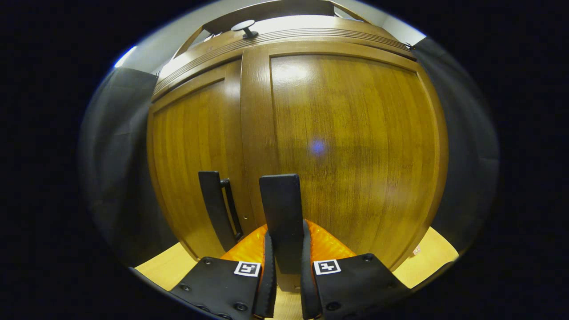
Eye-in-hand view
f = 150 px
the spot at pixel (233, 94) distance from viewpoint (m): 0.144
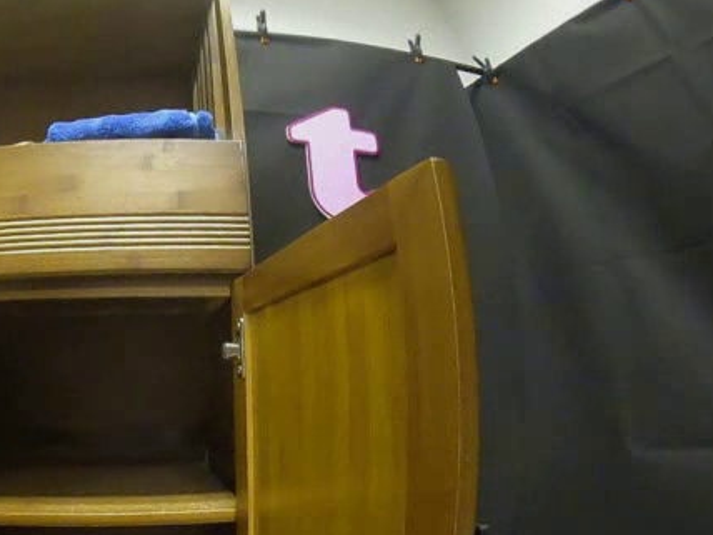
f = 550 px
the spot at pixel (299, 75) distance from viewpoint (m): 1.223
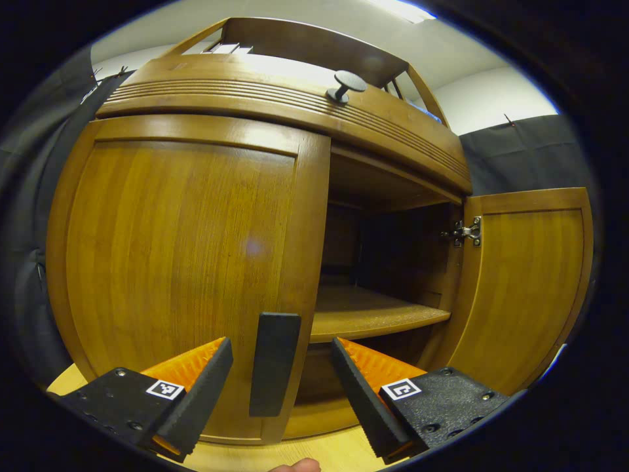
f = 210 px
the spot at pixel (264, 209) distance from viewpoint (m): 0.172
